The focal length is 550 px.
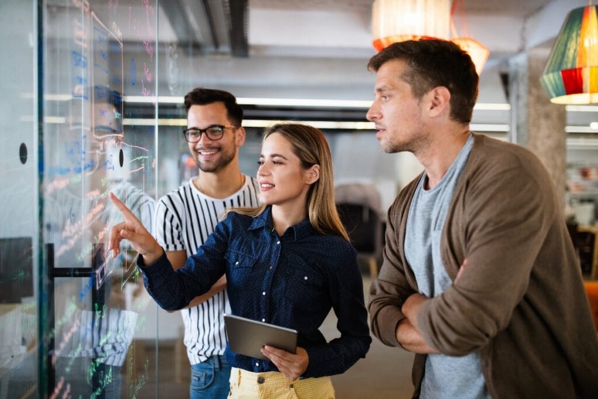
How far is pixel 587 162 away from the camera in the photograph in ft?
27.5

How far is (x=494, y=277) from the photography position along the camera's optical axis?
1.24 metres

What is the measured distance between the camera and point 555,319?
1350 mm

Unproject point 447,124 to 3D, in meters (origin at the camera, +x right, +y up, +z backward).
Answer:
(0.41, 0.21, -1.51)

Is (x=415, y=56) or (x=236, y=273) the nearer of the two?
(x=415, y=56)

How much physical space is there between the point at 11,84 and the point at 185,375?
137 inches

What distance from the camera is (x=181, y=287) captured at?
1724 mm

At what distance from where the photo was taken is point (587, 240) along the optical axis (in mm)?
7844

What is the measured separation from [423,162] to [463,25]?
509 cm

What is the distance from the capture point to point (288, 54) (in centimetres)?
647

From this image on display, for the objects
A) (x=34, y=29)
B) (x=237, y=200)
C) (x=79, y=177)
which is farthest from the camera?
(x=237, y=200)

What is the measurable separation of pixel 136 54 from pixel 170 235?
0.84 metres

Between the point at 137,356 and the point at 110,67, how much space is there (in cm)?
138

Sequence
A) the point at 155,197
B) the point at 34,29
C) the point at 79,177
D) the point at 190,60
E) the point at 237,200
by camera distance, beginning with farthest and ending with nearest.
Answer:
the point at 190,60 → the point at 155,197 → the point at 237,200 → the point at 79,177 → the point at 34,29

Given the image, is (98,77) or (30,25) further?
(98,77)

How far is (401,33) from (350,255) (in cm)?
263

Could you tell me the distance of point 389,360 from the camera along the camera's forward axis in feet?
16.1

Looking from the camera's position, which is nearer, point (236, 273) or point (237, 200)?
point (236, 273)

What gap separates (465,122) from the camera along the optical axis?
1533 millimetres

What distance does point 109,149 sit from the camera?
1915mm

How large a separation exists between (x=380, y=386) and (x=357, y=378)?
232 mm

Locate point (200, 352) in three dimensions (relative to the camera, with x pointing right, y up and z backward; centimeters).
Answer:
(-40, -62, -220)

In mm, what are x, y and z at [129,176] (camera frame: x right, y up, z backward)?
(-704, 95, -2275)
